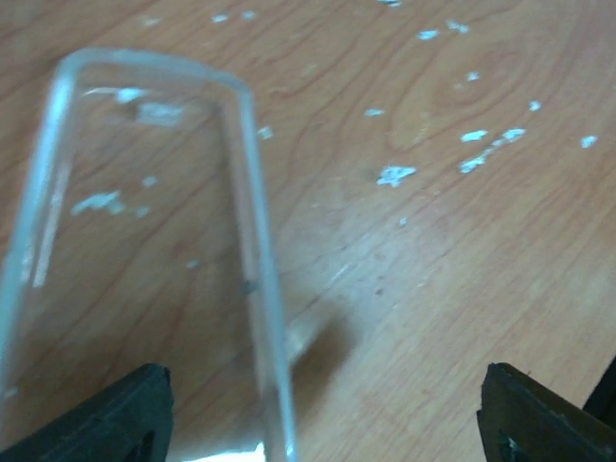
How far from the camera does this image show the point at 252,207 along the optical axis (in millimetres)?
111

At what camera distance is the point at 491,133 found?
14.2 cm

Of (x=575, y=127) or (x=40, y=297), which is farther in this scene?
(x=575, y=127)

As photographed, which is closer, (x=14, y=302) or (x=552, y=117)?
(x=14, y=302)

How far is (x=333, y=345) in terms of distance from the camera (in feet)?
0.396

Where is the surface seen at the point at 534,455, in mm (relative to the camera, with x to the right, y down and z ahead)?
(39, 39, 70)

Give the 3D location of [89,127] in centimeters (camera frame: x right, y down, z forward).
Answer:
(-5.0, -2.4, 9.6)

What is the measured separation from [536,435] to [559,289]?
0.105 metres

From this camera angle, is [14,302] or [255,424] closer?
[14,302]

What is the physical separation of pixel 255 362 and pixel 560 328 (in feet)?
0.392

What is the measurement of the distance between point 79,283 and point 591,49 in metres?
0.195

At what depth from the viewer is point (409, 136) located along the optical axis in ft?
0.425

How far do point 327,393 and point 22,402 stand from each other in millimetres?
74

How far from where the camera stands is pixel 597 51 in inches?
6.41

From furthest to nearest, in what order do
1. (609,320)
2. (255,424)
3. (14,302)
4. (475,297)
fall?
(609,320), (475,297), (255,424), (14,302)

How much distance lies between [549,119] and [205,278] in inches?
5.33

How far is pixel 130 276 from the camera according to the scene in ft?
0.328

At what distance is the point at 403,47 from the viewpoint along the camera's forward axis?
0.421ft

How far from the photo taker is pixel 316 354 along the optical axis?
11.9 cm

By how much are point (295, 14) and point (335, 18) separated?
1.2 centimetres

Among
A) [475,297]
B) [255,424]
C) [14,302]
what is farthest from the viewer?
[475,297]

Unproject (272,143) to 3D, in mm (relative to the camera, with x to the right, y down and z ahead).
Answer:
(-9, -23, 113)

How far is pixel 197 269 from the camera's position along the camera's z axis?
0.347ft
